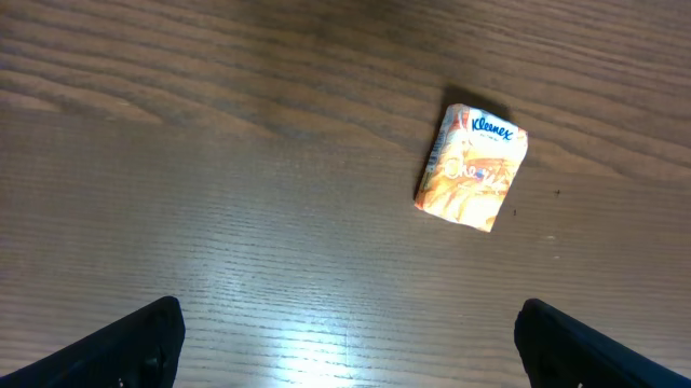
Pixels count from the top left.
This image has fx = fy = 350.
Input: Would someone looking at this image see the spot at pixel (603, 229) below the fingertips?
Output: no
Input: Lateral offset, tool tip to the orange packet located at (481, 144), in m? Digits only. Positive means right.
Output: 0.086
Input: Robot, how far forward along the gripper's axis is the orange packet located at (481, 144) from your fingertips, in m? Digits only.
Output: 0.147
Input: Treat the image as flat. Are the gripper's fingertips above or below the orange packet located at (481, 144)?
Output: below
